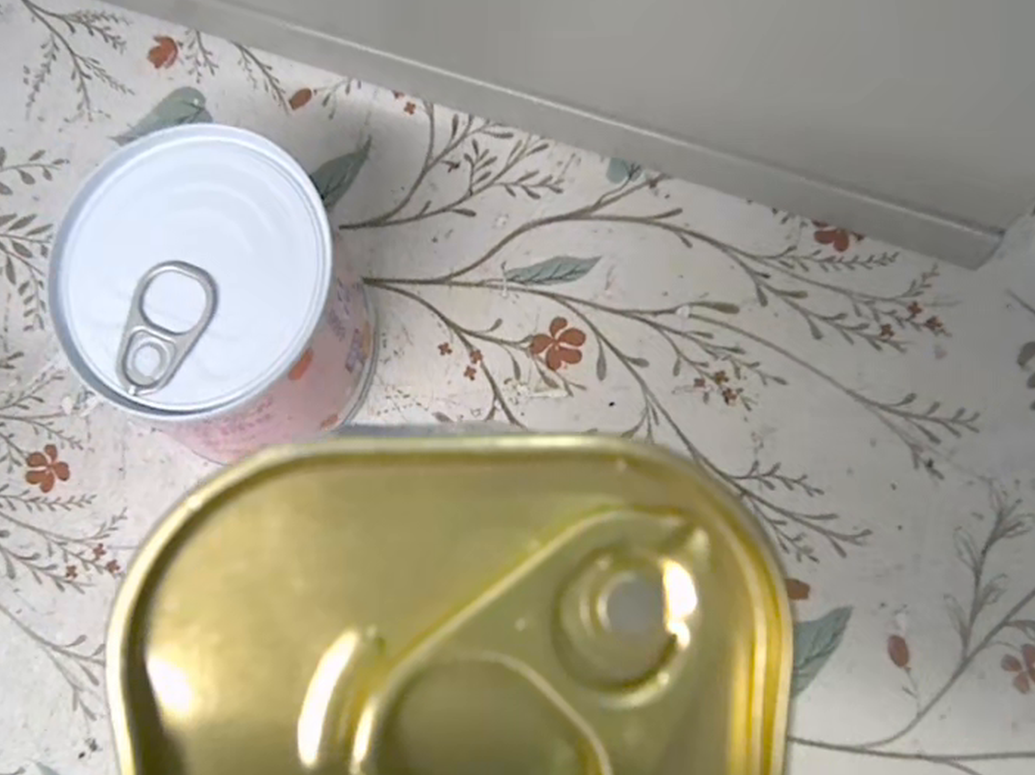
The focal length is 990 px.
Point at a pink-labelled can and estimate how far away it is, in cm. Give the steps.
Position in the image: (208, 305)
Endpoints: (70, 364), (335, 236)
Span in the image = sqrt((335 - 70)**2 + (364 - 236)**2) = 294 px
Physical span ~ 7.3 cm
Distance from the camera = focal length * physical span / span in the image = 990 * 7.3 / 294 = 24.6 cm
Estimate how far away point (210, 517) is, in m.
0.078
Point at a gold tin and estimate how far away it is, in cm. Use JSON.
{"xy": [454, 649], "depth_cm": 7.8}
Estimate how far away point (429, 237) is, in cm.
31.4
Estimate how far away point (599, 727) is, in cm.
8.0
